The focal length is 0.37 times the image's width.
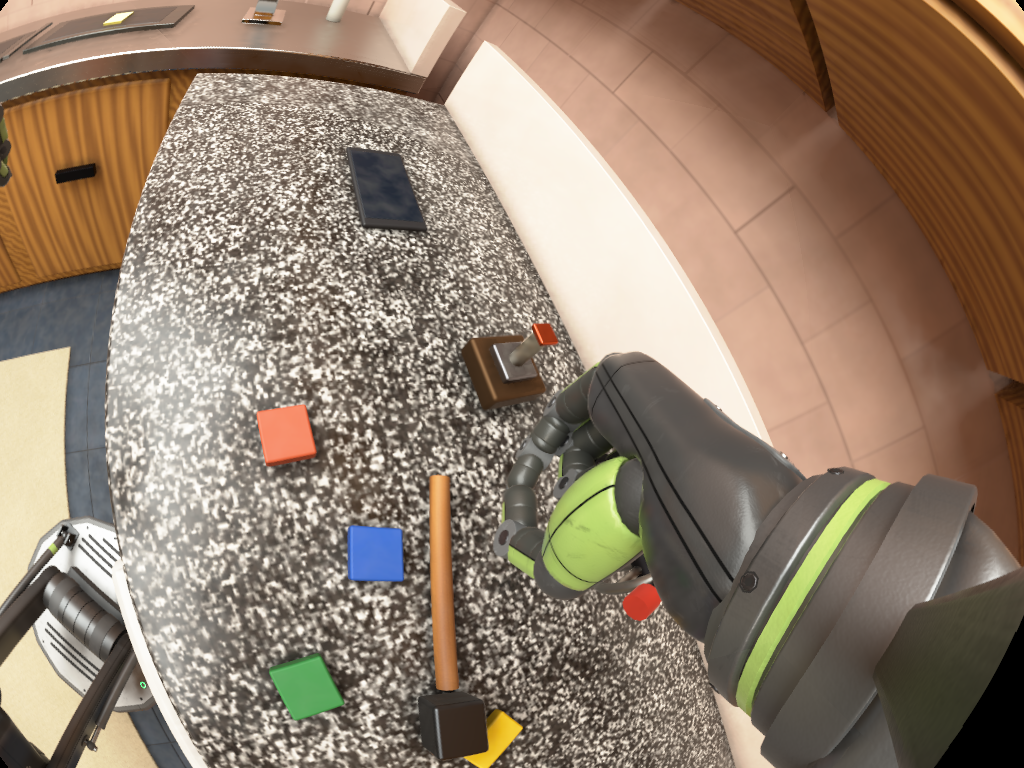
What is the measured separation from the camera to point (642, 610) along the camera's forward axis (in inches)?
10.02

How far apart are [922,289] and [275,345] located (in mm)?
1102

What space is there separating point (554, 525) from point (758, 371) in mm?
873

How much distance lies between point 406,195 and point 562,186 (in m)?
0.267

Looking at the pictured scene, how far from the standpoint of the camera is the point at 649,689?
404mm

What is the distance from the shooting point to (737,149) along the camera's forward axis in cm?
69.3

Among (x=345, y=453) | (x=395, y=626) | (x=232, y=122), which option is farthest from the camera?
(x=232, y=122)

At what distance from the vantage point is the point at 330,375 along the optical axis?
0.382m

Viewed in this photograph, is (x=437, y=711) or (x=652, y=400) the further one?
(x=437, y=711)

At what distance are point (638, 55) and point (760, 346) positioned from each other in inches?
36.51

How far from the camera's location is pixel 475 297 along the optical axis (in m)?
0.558

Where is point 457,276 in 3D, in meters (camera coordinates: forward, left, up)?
(0.558, 0.082, 0.162)

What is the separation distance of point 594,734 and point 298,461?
48.5 centimetres

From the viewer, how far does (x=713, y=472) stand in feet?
0.236

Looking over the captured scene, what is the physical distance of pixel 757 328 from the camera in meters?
0.756

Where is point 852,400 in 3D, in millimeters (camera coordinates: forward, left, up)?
(593, -736, -36)

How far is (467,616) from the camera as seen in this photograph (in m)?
0.344

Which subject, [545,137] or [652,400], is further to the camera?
[545,137]

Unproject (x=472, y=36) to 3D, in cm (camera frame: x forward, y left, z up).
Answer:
(134.1, 19.7, 173.6)

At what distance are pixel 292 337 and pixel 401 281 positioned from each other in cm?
17.6

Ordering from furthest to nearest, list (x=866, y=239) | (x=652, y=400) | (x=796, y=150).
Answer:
1. (x=796, y=150)
2. (x=866, y=239)
3. (x=652, y=400)

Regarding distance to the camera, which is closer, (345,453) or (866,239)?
(345,453)

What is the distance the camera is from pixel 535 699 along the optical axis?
328 millimetres
